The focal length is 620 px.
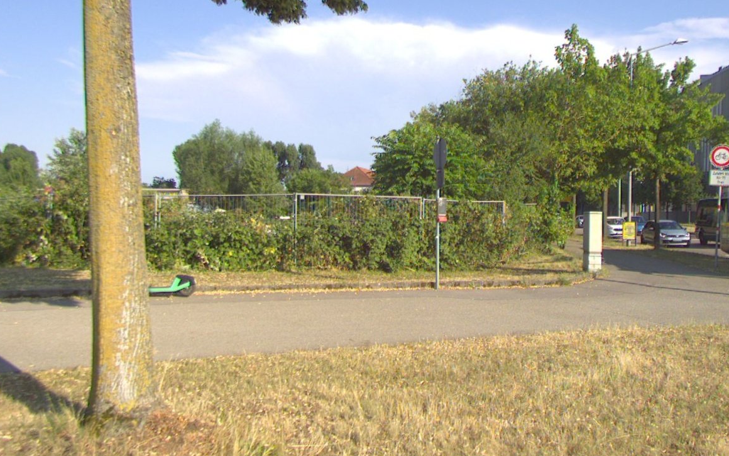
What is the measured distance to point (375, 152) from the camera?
19927mm

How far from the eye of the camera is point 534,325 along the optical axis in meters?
8.07

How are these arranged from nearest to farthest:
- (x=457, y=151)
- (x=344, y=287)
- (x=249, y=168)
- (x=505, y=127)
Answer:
(x=344, y=287) → (x=457, y=151) → (x=505, y=127) → (x=249, y=168)

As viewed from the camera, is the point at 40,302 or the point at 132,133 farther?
the point at 40,302

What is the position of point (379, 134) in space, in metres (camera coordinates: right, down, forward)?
(0.50, -2.78, 19.35)

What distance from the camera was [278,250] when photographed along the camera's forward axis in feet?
52.5

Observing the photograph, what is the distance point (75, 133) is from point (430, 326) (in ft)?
234

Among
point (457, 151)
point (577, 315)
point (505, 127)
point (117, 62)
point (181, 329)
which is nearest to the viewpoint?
point (117, 62)

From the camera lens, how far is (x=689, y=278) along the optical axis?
14.3 meters

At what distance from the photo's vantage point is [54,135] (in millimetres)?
70520

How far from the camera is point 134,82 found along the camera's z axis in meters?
3.94

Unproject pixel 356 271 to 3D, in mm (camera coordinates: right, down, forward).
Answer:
(-182, 1024, 15370)

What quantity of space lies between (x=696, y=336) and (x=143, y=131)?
6.72 metres

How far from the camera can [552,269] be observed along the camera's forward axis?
16102mm

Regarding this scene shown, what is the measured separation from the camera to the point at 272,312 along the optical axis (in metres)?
8.57

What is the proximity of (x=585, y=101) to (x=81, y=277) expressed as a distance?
1799cm

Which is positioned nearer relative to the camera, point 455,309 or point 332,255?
point 455,309

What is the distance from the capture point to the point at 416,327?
7.75 m

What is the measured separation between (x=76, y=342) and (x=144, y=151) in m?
3.64

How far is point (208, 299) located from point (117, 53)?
626cm

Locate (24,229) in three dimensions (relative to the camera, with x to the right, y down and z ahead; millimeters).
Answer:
(-9383, 55, 17766)

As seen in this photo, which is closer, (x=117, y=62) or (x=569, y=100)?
(x=117, y=62)

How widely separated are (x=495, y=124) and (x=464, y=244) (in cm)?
701
